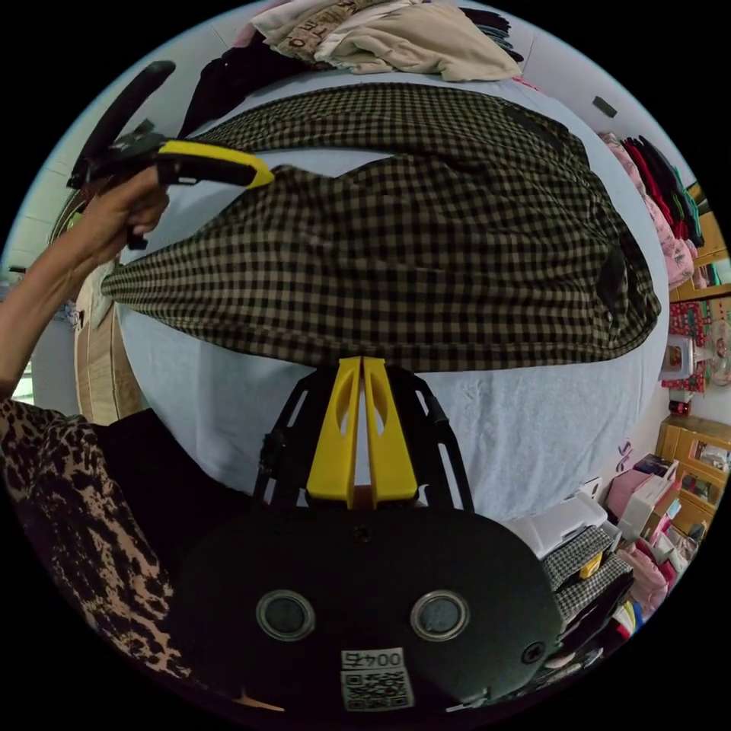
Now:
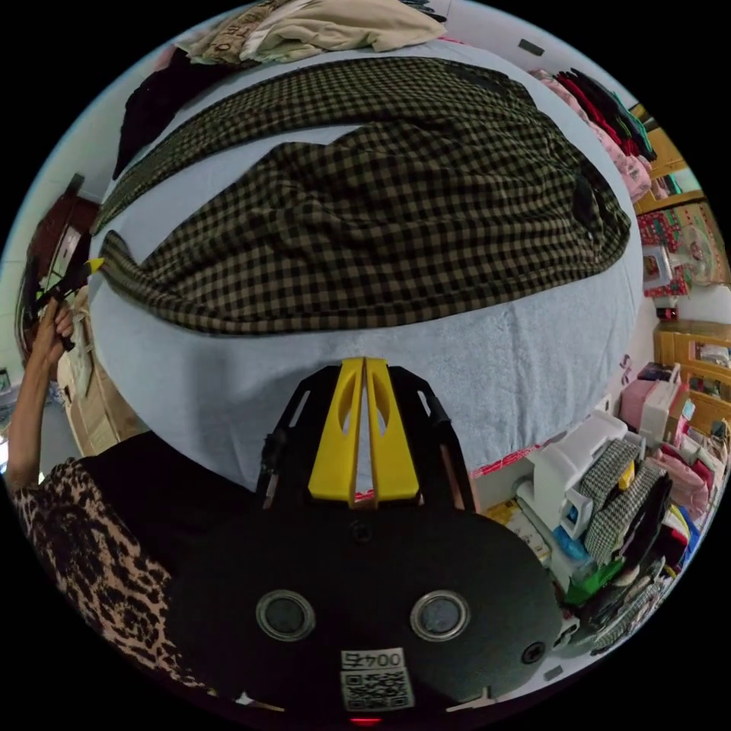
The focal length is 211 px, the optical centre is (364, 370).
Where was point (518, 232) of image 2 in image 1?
[523, 297]
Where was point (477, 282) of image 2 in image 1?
[456, 342]
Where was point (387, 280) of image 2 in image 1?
[362, 318]
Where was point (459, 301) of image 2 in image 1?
[428, 357]
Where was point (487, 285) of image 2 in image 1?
[467, 348]
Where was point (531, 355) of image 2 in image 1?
[498, 432]
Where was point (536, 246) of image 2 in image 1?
[539, 316]
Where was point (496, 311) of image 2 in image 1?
[470, 377]
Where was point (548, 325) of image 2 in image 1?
[529, 405]
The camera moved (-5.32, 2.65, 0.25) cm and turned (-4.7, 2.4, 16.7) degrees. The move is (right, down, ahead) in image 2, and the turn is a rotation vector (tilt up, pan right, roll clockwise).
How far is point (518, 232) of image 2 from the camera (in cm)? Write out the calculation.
Match in image 1: (523, 297)
Lens distortion: too large to triangulate
Estimated depth ≈ 18.4 cm
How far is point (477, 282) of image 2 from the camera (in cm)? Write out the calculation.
Match in image 1: (456, 342)
Lens distortion: too large to triangulate
Estimated depth ≈ 20.6 cm
